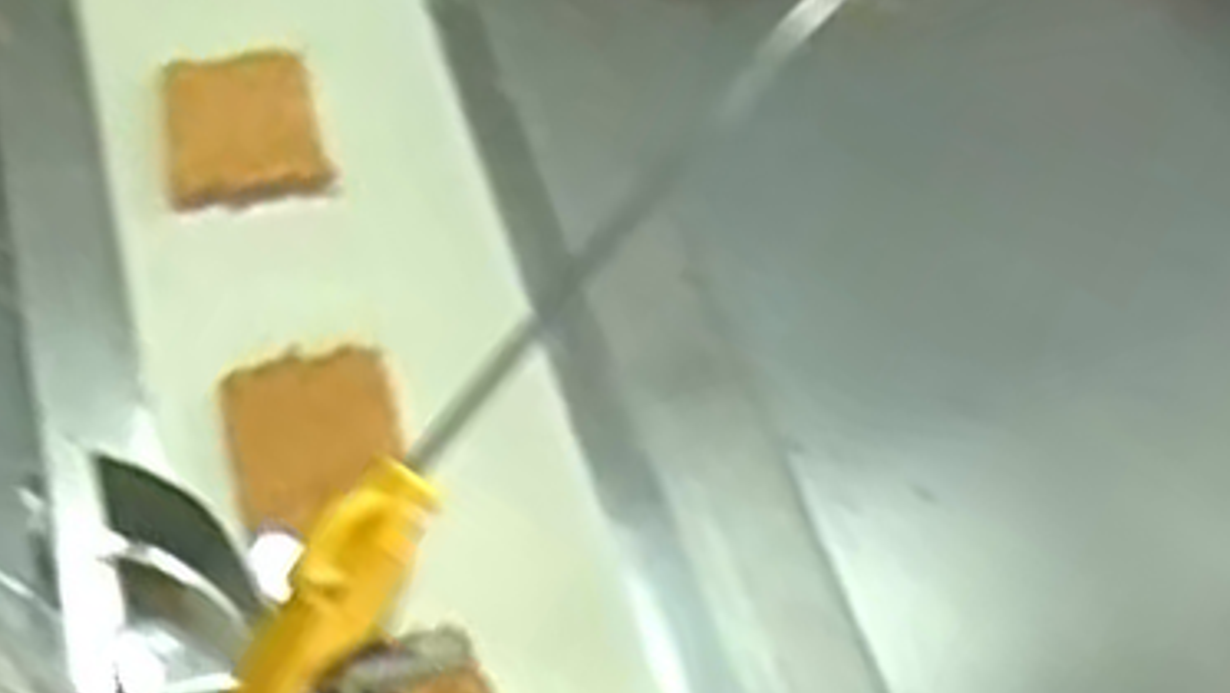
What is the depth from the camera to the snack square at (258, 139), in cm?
102.6
